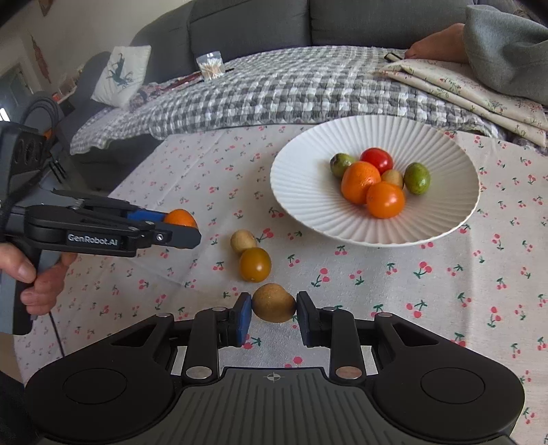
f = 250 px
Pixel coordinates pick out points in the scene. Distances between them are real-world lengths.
Distance from point (343, 195) to point (210, 200)? Round it. About 0.17 meters.
Report the point-to-point distance between point (250, 187) and point (294, 301). Round it. About 0.21 meters.
Judge whether point (343, 195) lies more than 0.59 meters away from the camera. (Y/N) N.
